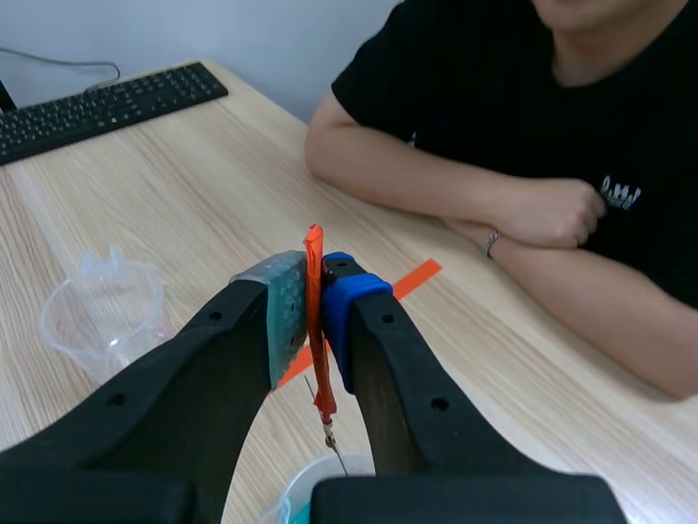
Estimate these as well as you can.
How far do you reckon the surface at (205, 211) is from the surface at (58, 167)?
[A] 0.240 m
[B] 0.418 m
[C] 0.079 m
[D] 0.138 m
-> A
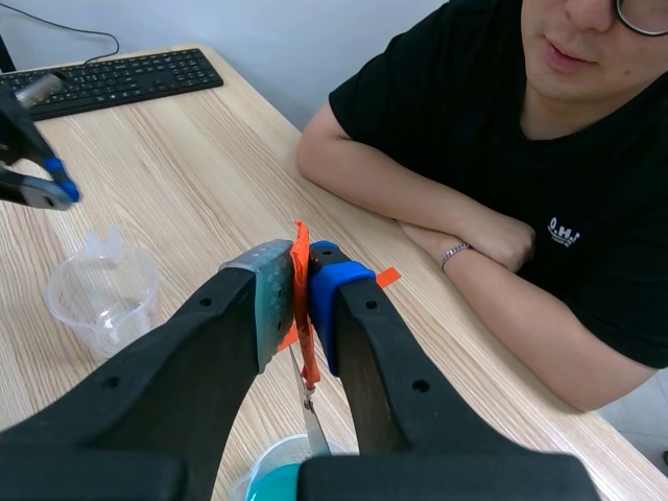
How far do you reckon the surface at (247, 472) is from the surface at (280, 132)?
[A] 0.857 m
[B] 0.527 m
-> B
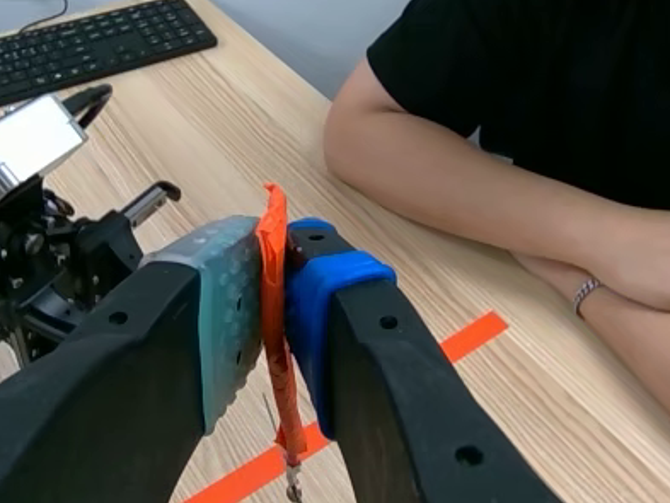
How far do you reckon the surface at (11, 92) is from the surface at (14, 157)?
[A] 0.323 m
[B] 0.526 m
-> B
